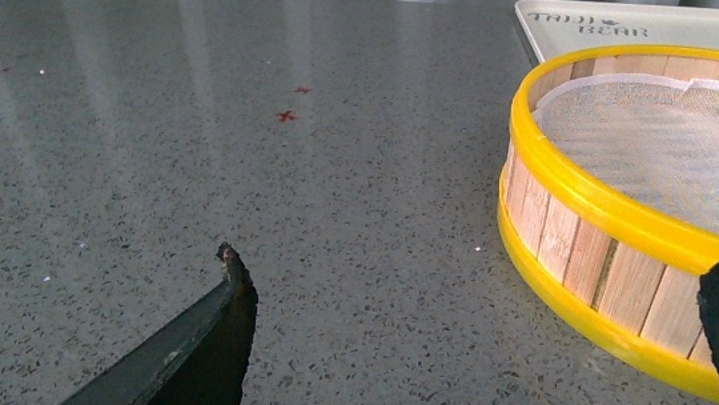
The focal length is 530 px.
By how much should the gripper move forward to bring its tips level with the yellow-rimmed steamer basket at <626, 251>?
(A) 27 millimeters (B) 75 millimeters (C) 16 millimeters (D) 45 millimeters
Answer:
B
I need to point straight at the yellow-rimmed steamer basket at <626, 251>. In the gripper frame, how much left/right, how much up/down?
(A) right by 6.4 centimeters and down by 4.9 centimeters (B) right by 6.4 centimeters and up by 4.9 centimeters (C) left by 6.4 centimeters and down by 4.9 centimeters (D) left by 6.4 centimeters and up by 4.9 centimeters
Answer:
A
